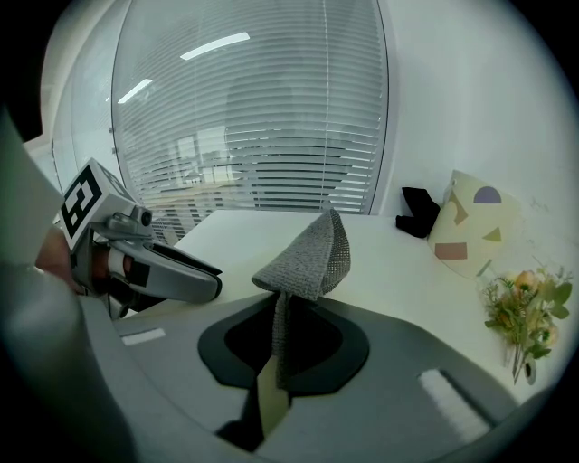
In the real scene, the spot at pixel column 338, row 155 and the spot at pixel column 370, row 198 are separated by 0.16 m, point to point.
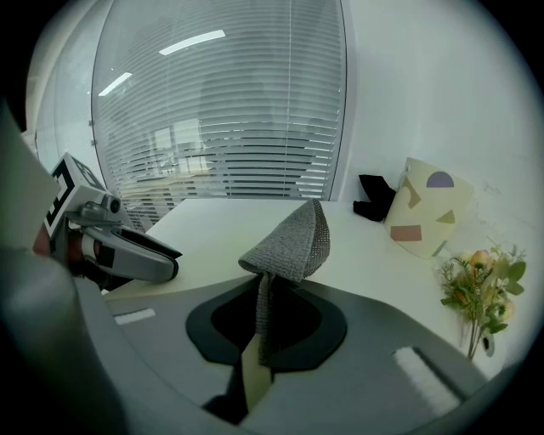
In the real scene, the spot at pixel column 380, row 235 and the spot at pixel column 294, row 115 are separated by 0.39 m, point to point.
